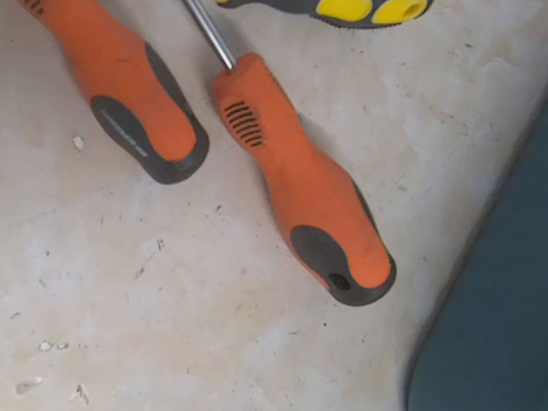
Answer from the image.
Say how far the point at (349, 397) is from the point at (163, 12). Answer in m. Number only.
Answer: 0.175
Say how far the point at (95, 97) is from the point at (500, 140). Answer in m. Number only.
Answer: 0.210
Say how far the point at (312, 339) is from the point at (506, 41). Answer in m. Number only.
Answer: 0.152
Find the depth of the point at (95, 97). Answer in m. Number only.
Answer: 0.158
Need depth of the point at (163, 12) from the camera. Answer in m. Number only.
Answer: 0.187
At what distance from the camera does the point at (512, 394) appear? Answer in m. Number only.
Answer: 0.252
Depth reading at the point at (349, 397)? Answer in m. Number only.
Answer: 0.272
